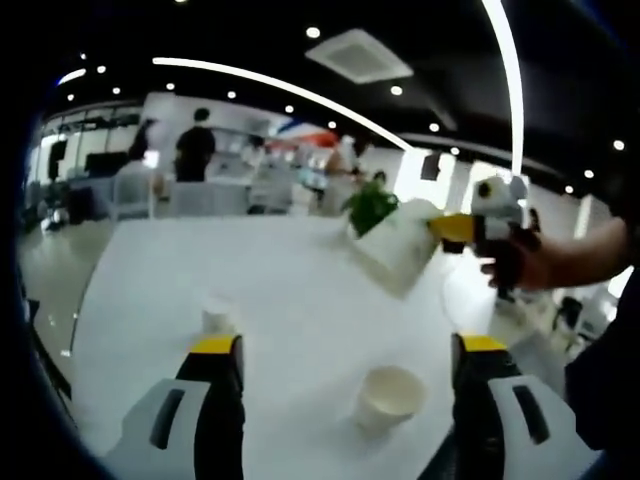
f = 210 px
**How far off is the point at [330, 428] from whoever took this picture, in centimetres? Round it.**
about 21 cm

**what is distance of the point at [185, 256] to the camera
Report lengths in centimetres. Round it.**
about 52 cm

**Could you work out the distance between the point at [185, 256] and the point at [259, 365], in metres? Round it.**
about 0.45 m

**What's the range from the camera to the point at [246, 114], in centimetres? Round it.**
about 391 cm

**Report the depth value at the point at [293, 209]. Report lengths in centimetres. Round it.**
about 248 cm

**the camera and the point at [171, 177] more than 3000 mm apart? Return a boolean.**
false

